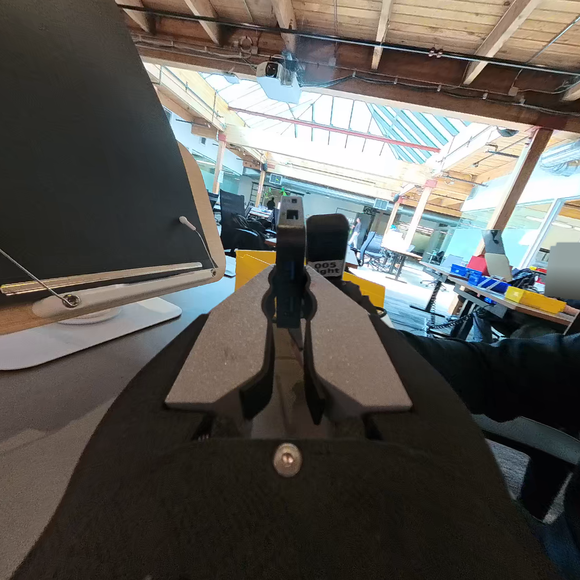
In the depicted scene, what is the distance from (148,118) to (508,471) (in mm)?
1995

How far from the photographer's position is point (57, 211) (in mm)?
221

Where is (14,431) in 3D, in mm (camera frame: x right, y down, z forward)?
(-209, 107, 185)

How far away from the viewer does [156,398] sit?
65 millimetres

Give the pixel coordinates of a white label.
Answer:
[326,268]

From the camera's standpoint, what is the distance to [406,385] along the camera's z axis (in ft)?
0.225

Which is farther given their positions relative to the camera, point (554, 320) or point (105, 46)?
point (554, 320)

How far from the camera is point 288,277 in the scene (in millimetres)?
118

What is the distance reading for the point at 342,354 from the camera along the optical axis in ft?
0.257

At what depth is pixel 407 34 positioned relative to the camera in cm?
315.7

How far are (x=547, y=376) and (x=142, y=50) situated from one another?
634.8 cm

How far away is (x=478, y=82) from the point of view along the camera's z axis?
334.0 cm

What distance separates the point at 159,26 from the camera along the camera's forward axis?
3970 millimetres

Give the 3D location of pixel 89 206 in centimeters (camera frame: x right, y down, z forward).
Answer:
(-20.4, -8.5, 24.7)

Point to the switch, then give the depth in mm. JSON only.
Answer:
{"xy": [290, 251], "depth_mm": 111}

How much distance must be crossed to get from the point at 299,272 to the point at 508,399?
440 mm

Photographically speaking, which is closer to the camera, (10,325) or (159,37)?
(10,325)

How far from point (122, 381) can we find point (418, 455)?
0.954ft

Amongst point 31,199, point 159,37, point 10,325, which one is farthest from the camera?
point 159,37
